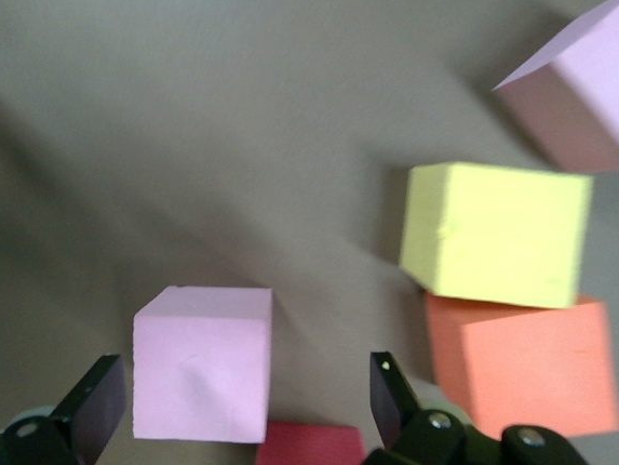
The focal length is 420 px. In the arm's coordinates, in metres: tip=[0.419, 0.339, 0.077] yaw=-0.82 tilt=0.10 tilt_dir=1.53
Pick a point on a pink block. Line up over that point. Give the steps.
Pink block: at (203, 362)
Where the gripper would land: (254, 338)
Gap right in the picture ≈ -0.023 m
Gap up in the picture ≈ -0.011 m
Picture right, in the arm's axes = (cos(yaw), sin(yaw)) = (cos(-0.82), sin(-0.82)) = (0.682, -0.731)
Picture up, in the arm's axes = (-sin(yaw), cos(yaw)) = (0.731, 0.682)
Move = gap right × picture right + gap up × picture up = -0.023 × (0.682, -0.731) + (-0.011) × (0.731, 0.682) = (-0.024, 0.009) m
New position = tip + move = (0.419, 0.339) + (-0.024, 0.009) = (0.395, 0.348) m
Length of the move = √((-0.024)² + 0.009²) = 0.026 m
Lined up to begin with (within 0.02 m)? 0.026 ≥ 0.02, so no
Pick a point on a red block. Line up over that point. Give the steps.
Red block: at (310, 446)
Where the gripper would land: (254, 338)
Gap right in the picture ≈ 0.025 m
Gap up in the picture ≈ -0.077 m
Picture right, in the arm's axes = (cos(yaw), sin(yaw)) = (cos(-0.82), sin(-0.82)) = (0.682, -0.731)
Picture up, in the arm's axes = (-sin(yaw), cos(yaw)) = (0.731, 0.682)
Move = gap right × picture right + gap up × picture up = 0.025 × (0.682, -0.731) + (-0.077) × (0.731, 0.682) = (-0.039, -0.071) m
New position = tip + move = (0.419, 0.339) + (-0.039, -0.071) = (0.380, 0.268) m
Length of the move = √((-0.039)² + (-0.071)²) = 0.081 m
Lined up to begin with (within 0.02 m)? 0.081 ≥ 0.02, so no
